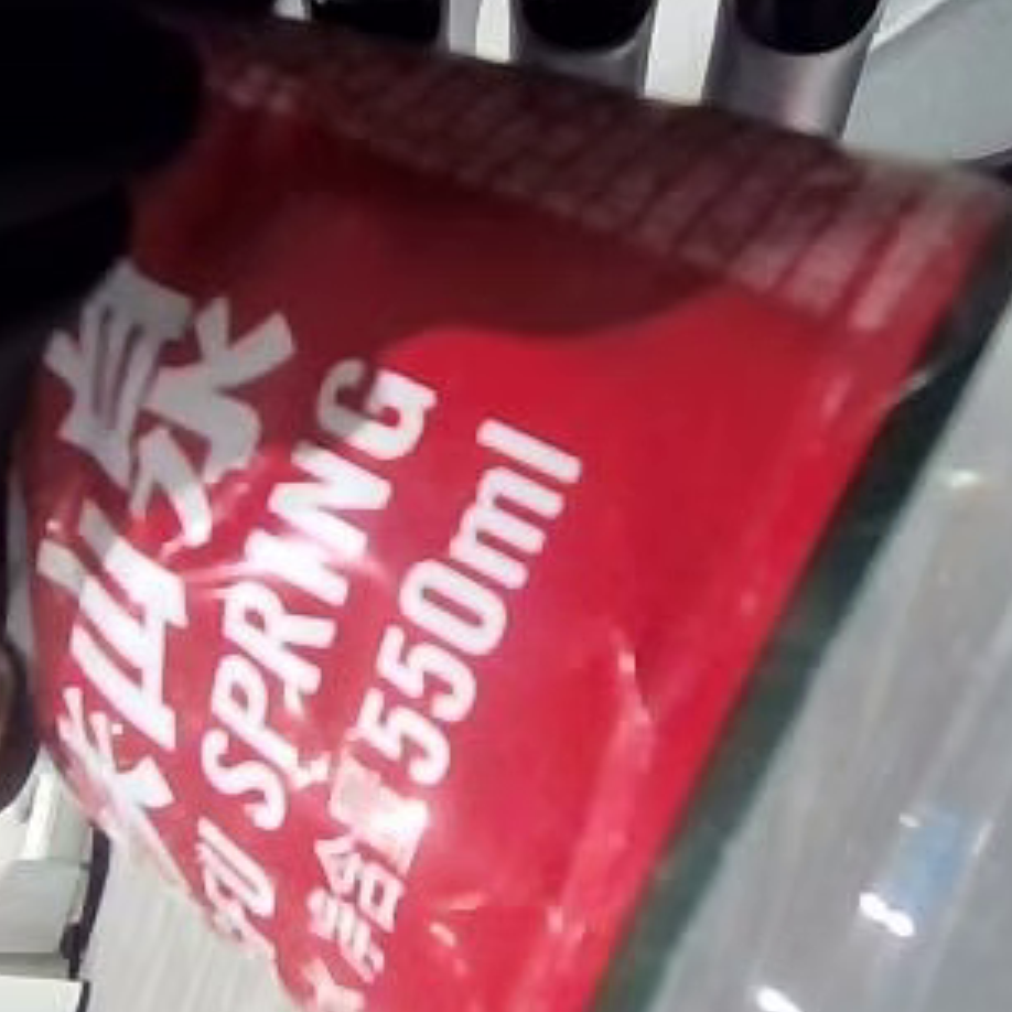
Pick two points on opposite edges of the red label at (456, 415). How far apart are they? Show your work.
Actual size ≈ 6.8 cm
Opposite edges: (208, 914), (614, 99)
Apparent size = √((614 - 208)² + (914 - 99)²) = 911 px
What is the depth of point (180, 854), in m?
0.077
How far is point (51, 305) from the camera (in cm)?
6.5
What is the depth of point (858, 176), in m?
0.068
